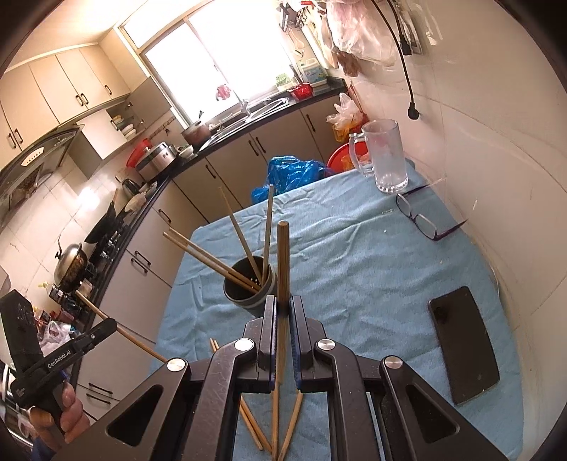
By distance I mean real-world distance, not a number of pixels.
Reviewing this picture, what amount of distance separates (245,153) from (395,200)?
121.6 cm

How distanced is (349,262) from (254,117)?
137.1cm

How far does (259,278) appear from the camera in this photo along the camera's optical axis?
341mm

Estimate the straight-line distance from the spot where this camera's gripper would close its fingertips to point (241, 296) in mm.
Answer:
223

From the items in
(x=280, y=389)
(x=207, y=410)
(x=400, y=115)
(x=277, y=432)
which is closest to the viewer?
(x=207, y=410)

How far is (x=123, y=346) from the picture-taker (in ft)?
2.54

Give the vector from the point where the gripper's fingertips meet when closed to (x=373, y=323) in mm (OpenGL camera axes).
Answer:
(135, -78, -153)

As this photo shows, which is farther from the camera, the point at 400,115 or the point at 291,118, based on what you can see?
the point at 291,118

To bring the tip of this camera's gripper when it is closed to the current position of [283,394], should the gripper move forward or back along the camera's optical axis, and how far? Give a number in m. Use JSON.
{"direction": "forward", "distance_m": 0.137}

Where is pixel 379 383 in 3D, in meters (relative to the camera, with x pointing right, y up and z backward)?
(0.036, -0.050, -0.061)

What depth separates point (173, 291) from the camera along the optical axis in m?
0.55

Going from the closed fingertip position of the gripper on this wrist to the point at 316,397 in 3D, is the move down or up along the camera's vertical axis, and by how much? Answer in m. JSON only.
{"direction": "down", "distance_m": 0.174}

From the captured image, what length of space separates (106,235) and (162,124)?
3.961ft

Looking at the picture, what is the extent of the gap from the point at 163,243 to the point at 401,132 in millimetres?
1436

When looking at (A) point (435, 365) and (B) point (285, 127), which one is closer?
(A) point (435, 365)

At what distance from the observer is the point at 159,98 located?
1416 millimetres

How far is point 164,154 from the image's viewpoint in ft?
4.63

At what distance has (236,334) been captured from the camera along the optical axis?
376mm

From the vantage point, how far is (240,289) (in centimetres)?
34.3

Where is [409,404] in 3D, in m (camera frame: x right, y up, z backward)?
(0.039, -0.048, -0.043)

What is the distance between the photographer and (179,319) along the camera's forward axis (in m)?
0.46

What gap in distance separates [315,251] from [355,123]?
3.070 ft

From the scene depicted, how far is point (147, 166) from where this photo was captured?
1373mm

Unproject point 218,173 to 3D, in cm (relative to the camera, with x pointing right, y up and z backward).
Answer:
(-45.4, 52.3, -150.1)

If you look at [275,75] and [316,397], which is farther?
[275,75]

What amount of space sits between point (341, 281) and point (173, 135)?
2063 millimetres

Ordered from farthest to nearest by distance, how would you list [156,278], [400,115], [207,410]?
[156,278] > [400,115] > [207,410]
